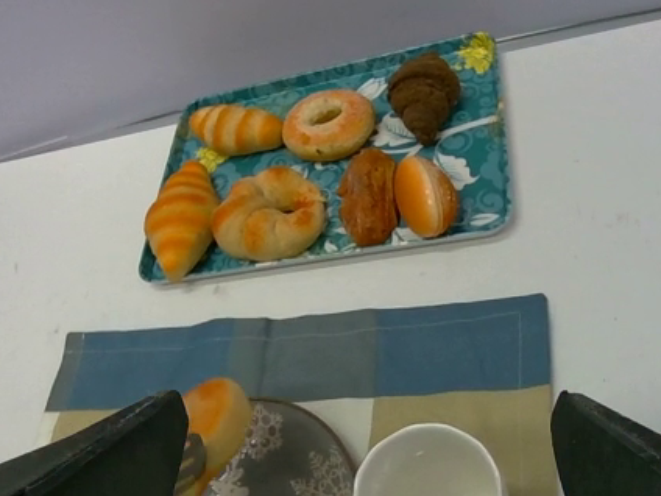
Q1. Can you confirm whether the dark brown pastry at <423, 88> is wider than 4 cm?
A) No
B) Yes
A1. B) Yes

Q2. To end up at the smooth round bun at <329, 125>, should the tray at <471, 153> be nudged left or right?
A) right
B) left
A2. B) left

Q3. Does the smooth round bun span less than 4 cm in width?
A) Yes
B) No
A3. B) No

